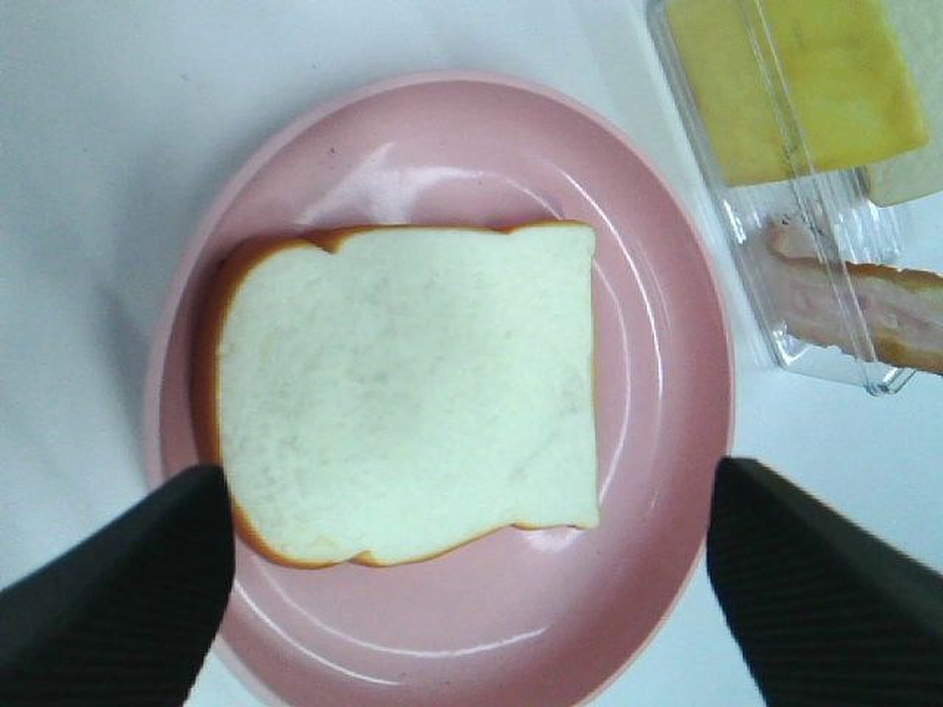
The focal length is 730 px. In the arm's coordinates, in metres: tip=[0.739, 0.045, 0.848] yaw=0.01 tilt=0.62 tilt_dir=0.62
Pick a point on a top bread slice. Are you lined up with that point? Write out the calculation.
Top bread slice: at (394, 382)
Spot straight below the gripper: (294, 430)
Gap right in the picture: about 0.029 m
Gap up in the picture: about 0.012 m
Picture right, in the arm's axes = (cos(yaw), sin(yaw)) = (cos(0.01), sin(0.01)) = (1.000, 0.010)
Picture up, in the arm's axes = (-sin(yaw), cos(yaw)) = (-0.010, 1.000)
Move = gap right * picture right + gap up * picture up = 0.029 * (1.000, 0.010) + 0.012 * (-0.010, 1.000) = (0.029, 0.012) m
Goal = tip + move = (0.739, 0.045) + (0.029, 0.012) = (0.768, 0.057) m
Distance to move = sqrt(0.029^2 + 0.012^2) = 0.031 m
Lined up (within 0.02 m)? 0.031 >= 0.02, so no
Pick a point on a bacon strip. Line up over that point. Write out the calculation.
Bacon strip: at (899, 301)
Spot straight below the gripper: (294, 430)
Gap right in the picture: about 0.217 m
Gap up in the picture: about 0.039 m
Picture right, in the arm's axes = (cos(yaw), sin(yaw)) = (cos(0.01), sin(0.01)) = (1.000, 0.010)
Picture up, in the arm's axes = (-sin(yaw), cos(yaw)) = (-0.010, 1.000)
Move = gap right * picture right + gap up * picture up = 0.217 * (1.000, 0.010) + 0.039 * (-0.010, 1.000) = (0.217, 0.041) m
Goal = tip + move = (0.739, 0.045) + (0.217, 0.041) = (0.956, 0.086) m
Distance to move = sqrt(0.217^2 + 0.041^2) = 0.221 m
Lined up to begin with (within 0.02 m)? 0.221 >= 0.02, so no
